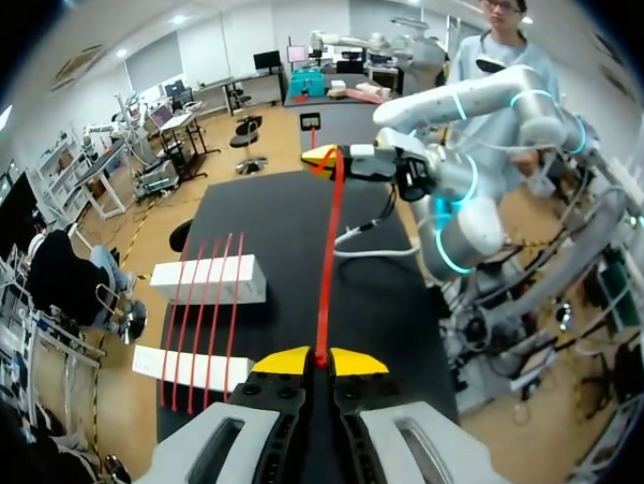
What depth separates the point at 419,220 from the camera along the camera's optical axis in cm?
43.9

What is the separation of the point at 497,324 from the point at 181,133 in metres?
4.779

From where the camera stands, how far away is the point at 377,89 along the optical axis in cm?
156.0

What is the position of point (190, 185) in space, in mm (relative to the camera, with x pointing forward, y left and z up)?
(2330, 1571, 693)

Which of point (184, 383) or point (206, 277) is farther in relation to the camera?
point (206, 277)

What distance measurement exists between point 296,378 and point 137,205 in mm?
3245

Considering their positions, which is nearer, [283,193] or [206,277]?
[206,277]

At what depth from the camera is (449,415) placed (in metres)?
0.311

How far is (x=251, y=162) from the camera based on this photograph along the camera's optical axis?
2.333m

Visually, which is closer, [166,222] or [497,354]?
[497,354]

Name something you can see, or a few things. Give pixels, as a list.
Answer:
- red tape (329, 260)

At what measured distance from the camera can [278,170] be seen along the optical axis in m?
2.330

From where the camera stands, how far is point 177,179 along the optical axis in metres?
2.245

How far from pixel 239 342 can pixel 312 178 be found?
60.9 centimetres

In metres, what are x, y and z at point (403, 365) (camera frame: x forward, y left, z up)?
(0.403, -0.171, -0.257)

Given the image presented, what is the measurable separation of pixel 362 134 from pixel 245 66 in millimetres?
3900

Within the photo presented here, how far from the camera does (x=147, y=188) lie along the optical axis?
2.132 m

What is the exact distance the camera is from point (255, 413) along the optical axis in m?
0.048
